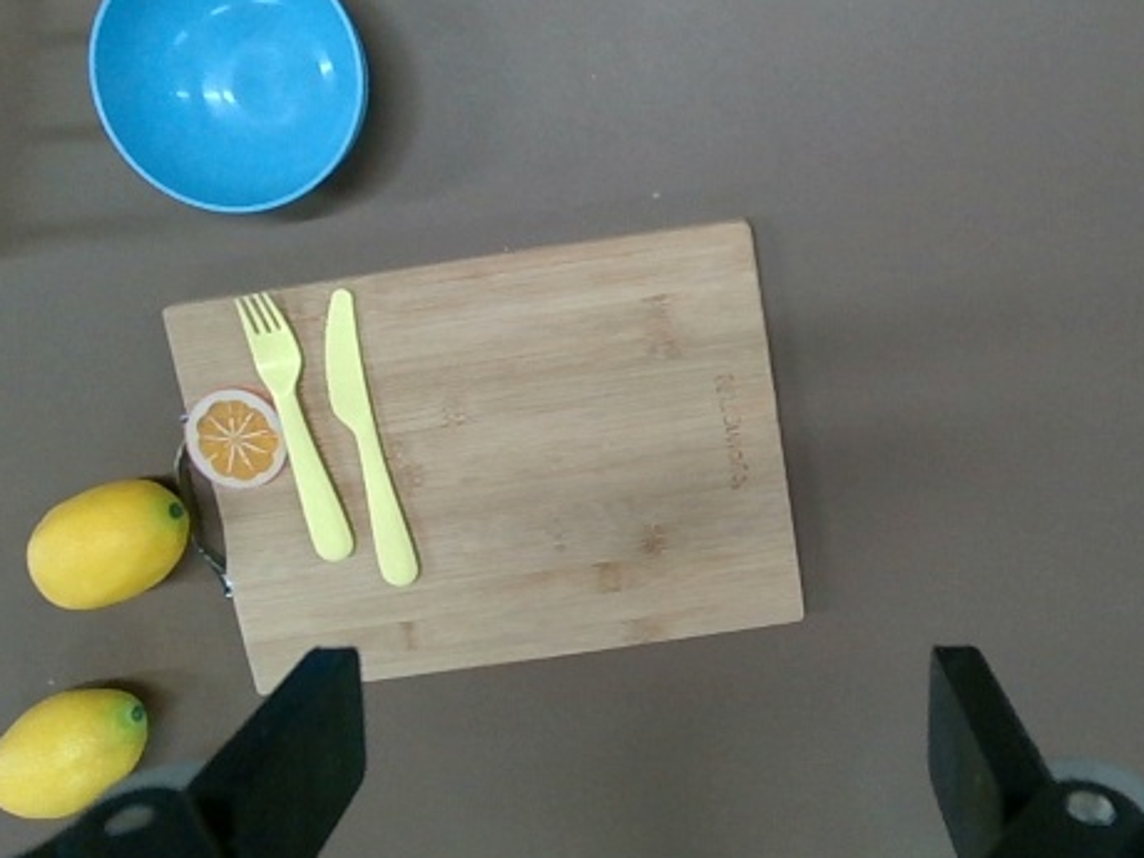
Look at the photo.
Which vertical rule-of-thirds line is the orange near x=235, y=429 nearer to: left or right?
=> left
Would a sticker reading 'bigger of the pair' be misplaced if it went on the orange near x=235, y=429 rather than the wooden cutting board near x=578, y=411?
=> yes
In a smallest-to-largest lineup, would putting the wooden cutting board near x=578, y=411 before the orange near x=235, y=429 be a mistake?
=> yes
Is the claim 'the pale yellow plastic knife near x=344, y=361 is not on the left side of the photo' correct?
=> no
